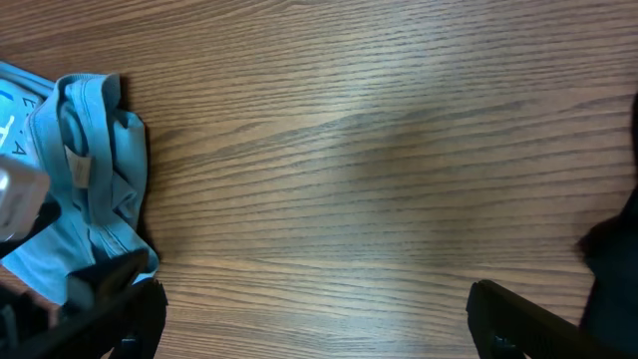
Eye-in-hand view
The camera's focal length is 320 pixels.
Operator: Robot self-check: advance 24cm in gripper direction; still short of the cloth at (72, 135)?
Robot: no
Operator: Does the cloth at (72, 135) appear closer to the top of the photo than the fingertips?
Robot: yes
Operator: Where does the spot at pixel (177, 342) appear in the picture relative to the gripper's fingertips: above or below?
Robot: below
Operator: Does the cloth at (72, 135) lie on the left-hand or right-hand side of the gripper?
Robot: left
